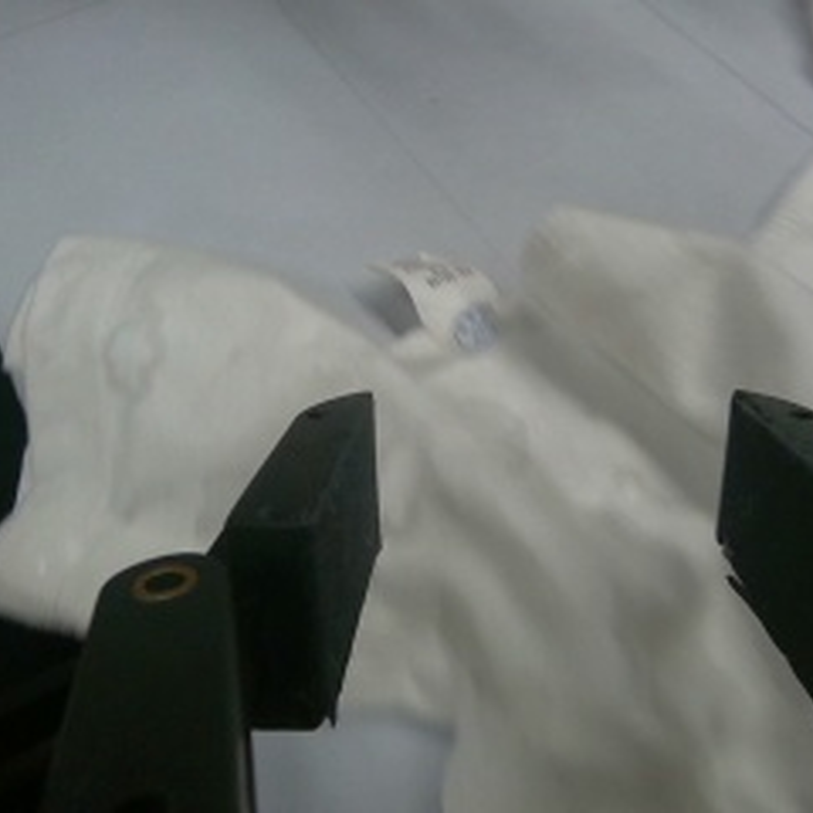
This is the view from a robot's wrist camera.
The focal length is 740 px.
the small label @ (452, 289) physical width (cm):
1.8
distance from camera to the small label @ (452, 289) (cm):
17.2
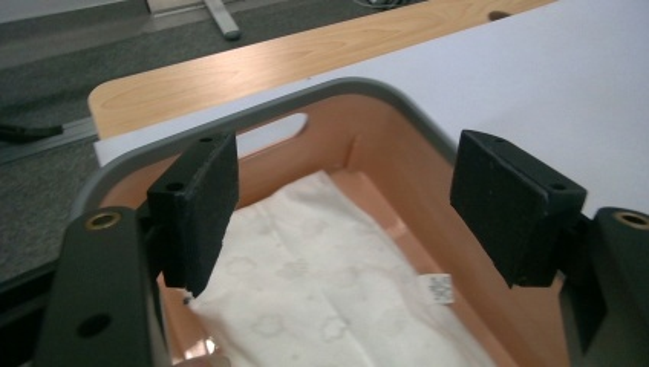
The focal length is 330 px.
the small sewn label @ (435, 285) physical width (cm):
1.9
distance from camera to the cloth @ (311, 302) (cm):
19.4
